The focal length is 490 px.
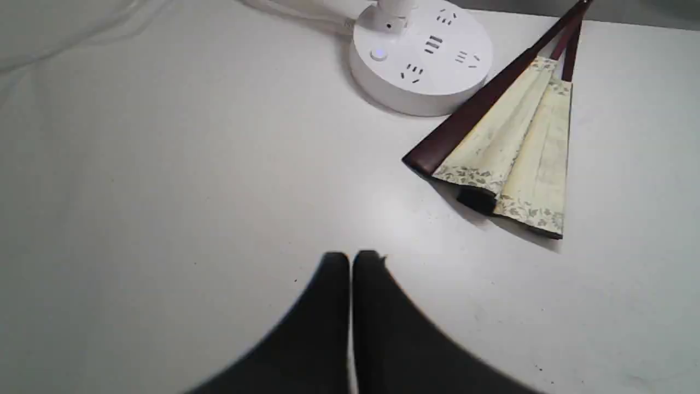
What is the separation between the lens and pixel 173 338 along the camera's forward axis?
34.9 centimetres

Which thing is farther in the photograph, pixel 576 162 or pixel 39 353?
pixel 576 162

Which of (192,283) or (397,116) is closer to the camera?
(192,283)

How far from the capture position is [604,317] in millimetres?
392

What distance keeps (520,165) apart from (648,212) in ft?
0.393

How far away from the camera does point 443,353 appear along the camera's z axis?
7.2 cm

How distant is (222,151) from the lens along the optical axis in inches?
17.25

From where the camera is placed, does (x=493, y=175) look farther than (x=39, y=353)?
Yes

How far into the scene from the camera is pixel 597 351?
1.238 ft

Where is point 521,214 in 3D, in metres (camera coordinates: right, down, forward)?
(0.153, 0.040, 0.429)

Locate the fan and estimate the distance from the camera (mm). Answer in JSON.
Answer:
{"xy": [514, 148], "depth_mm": 446}

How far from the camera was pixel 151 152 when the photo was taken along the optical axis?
0.429 m

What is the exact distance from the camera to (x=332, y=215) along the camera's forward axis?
415 millimetres

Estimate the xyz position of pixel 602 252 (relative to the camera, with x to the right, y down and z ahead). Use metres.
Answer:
(0.220, 0.072, 0.423)

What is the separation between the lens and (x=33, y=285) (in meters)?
0.358

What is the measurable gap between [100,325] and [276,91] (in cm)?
25.3

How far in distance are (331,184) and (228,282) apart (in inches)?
4.70

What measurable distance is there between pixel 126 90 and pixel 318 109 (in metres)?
0.179
